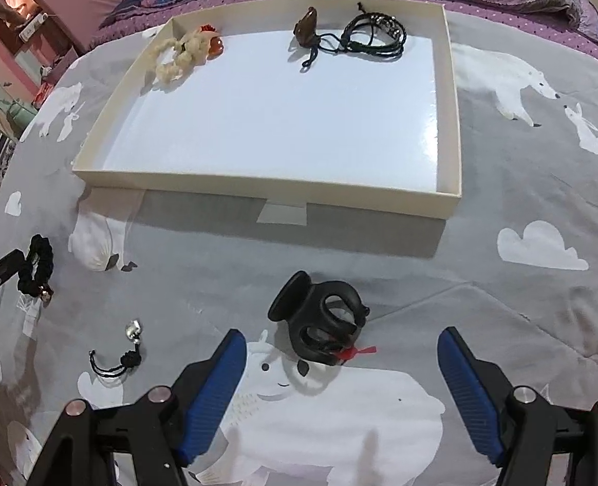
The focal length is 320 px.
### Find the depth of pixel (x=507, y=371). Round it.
Pixel (x=507, y=371) lies at roughly 16 cm from the camera.

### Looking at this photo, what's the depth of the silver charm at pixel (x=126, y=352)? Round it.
The silver charm at pixel (x=126, y=352) appears at a camera distance of 20 cm.

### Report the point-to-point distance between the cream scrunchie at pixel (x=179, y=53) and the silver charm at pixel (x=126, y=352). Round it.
The real-world distance between the cream scrunchie at pixel (x=179, y=53) and the silver charm at pixel (x=126, y=352) is approximately 31 cm.

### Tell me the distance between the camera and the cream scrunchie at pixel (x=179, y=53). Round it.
The distance from the camera to the cream scrunchie at pixel (x=179, y=53) is 30 cm.

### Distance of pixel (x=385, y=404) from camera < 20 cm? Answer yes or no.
Yes

